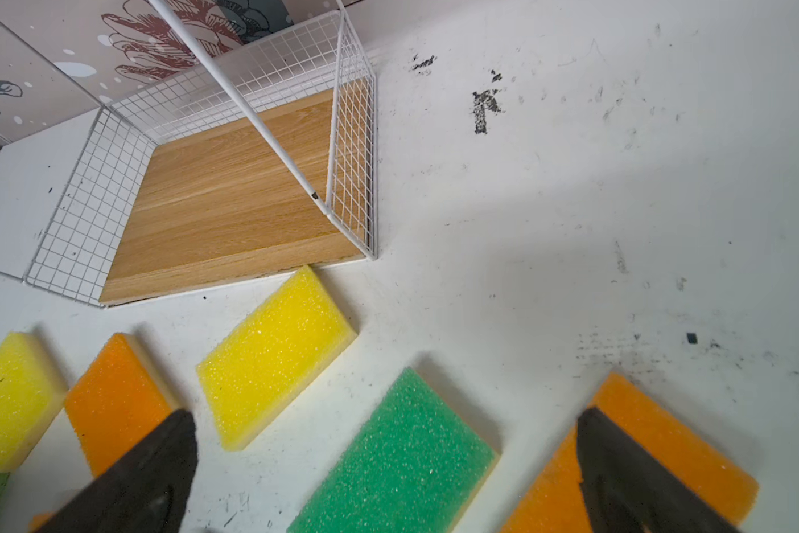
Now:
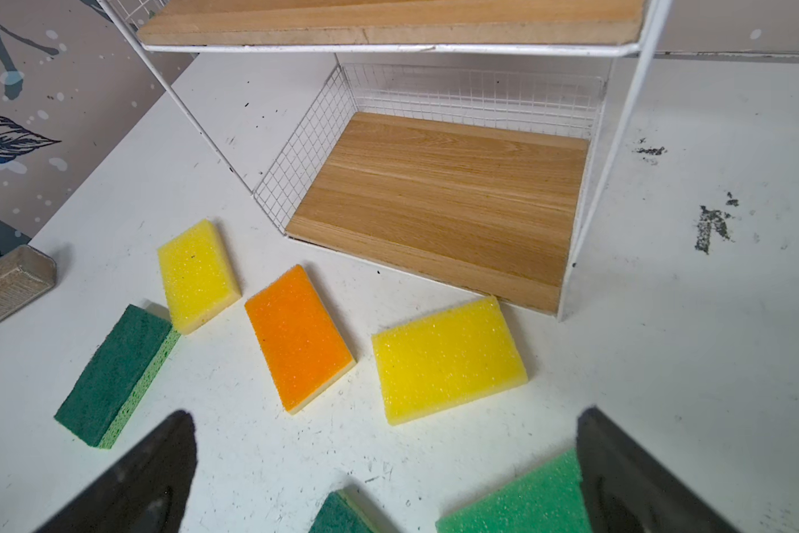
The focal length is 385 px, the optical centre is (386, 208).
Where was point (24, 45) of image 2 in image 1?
out of view
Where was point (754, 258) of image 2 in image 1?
[523, 118]
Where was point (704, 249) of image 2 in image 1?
[483, 129]
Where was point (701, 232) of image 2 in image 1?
[477, 116]
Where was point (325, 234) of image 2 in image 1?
[140, 285]
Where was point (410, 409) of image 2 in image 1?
[245, 424]
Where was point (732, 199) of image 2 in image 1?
[495, 75]
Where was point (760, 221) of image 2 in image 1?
[520, 83]
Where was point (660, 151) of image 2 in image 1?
[431, 60]
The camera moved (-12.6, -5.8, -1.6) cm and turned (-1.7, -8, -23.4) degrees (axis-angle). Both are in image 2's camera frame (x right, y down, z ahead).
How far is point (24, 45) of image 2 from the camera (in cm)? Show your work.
In image 1: out of view, so can't triangulate
Depth by eye ≈ 58.4 cm
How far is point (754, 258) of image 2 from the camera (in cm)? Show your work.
In image 1: (523, 118)
Lens distortion: small
Without the rotation = (523, 118) rotated by (1.7, 8, 23.4) degrees = (616, 178)
Shift in x = 616 - 754 = -138 px
Pixels from centre = 616 - 386 = 230 px
Depth = (focal length × move right - pixels from centre × move ahead) / shift = (385 × (-12.6) - 230 × (-1.6)) / (-138) = (-4851 - (-368)) / (-138) = -4483 / (-138) = 32.5 cm
